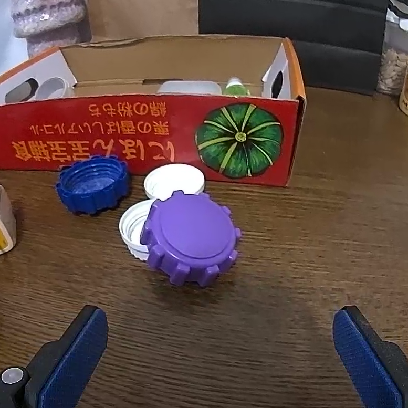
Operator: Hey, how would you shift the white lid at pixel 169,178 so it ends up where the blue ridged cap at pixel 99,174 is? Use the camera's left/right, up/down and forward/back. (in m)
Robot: left by 0.056, then up by 0.006, then forward by 0.012
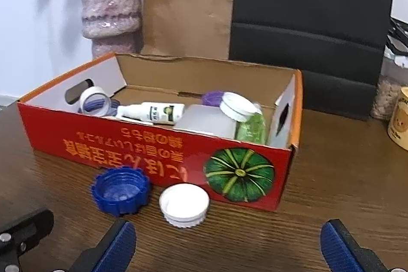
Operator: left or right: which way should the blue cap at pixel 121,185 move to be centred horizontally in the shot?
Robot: right
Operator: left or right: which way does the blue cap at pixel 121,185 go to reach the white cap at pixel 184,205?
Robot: right
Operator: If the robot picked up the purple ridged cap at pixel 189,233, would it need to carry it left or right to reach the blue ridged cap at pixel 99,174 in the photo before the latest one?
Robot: left
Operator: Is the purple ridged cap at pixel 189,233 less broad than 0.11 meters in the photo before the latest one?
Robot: Yes
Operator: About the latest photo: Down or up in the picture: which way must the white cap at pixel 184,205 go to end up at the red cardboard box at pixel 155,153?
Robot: up
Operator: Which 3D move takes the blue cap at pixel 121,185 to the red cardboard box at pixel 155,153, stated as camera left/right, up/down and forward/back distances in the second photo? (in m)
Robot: right by 0.038, then up by 0.031, then back by 0.009
